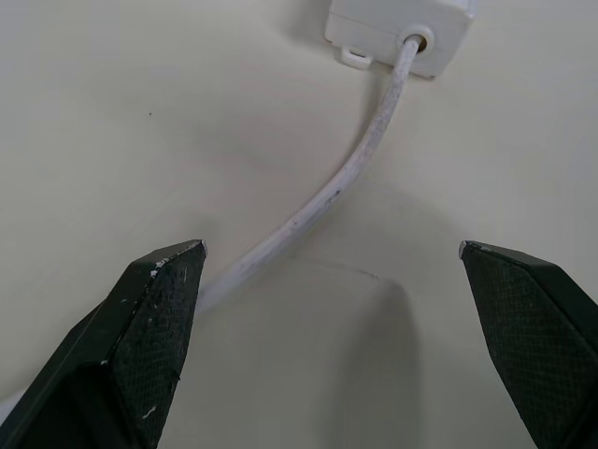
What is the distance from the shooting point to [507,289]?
7.9cm

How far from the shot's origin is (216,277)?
10.2 cm

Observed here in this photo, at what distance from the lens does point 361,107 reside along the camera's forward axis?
136mm

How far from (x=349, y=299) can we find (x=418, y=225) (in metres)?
0.033

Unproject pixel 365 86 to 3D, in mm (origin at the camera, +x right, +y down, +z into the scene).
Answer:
(26, -53, 140)

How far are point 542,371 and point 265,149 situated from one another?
9.6 cm

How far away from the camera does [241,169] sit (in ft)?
0.392

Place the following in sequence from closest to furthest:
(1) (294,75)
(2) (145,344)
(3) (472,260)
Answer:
(2) (145,344) < (3) (472,260) < (1) (294,75)

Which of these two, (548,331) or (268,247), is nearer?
(548,331)

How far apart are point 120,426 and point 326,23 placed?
0.147 m

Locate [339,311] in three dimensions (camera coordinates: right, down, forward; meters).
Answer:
(0.012, 0.025, 0.108)

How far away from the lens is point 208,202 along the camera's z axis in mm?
114

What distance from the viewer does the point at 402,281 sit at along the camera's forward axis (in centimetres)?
11.3

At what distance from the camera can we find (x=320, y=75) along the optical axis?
138 millimetres

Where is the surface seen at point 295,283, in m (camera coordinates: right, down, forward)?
(-0.001, 0.017, 0.108)

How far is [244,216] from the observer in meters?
0.113

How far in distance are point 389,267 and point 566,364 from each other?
0.056 m

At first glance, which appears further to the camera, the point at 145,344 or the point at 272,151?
the point at 272,151

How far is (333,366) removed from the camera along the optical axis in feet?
0.344

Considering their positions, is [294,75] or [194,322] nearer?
[194,322]

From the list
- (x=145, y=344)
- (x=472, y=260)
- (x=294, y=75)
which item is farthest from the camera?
(x=294, y=75)

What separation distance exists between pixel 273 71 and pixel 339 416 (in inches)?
4.63

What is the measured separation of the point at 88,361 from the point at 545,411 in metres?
0.078
